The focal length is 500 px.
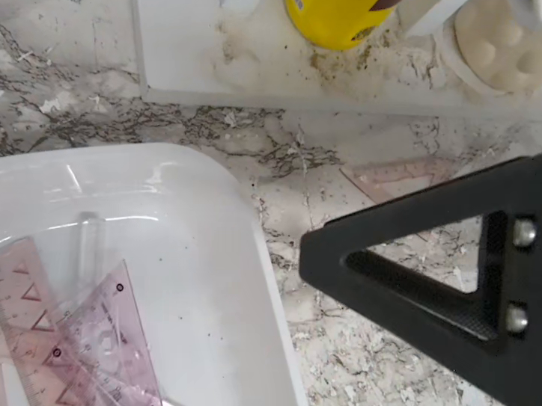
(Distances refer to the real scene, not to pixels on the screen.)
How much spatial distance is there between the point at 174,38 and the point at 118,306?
0.172 m

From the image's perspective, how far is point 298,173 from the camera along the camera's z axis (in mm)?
367

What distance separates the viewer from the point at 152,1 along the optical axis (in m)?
0.340

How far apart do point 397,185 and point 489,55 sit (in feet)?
0.419

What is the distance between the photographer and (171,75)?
0.328 metres

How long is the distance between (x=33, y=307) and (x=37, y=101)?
4.79 inches

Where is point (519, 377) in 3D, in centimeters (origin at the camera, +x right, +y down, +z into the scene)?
(6.3, 4.3, 14.0)

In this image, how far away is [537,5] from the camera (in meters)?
0.154

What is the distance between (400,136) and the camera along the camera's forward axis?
16.53 inches

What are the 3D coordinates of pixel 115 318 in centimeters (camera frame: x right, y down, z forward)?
(-9.0, 6.3, 27.7)

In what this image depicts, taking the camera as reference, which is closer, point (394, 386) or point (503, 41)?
point (394, 386)

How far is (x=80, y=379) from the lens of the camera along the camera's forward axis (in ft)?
0.846

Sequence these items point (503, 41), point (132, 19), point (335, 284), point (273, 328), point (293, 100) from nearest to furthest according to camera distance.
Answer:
point (335, 284) → point (273, 328) → point (132, 19) → point (293, 100) → point (503, 41)

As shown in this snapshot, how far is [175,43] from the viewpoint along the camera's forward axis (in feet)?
1.107

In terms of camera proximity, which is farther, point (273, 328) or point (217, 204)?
point (217, 204)

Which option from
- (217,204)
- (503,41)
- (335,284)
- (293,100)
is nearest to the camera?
(335,284)

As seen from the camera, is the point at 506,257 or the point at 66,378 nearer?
the point at 506,257

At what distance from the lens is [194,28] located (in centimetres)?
34.7

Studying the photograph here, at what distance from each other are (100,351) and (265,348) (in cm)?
9.2

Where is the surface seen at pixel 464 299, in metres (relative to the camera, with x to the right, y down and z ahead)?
(0.056, 0.028, 0.159)

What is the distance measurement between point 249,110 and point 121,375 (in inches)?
7.61

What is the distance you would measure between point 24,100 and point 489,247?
26.7 cm

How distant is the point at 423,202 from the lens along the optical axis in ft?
0.477
